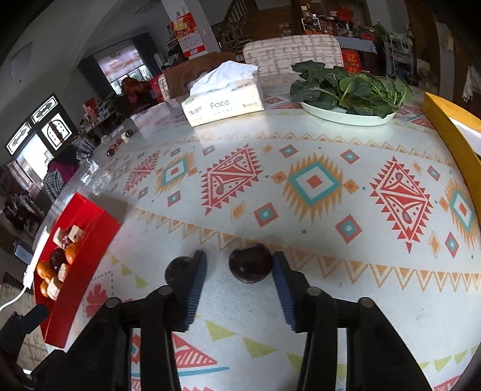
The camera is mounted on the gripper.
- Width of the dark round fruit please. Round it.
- Approximately 3 cm
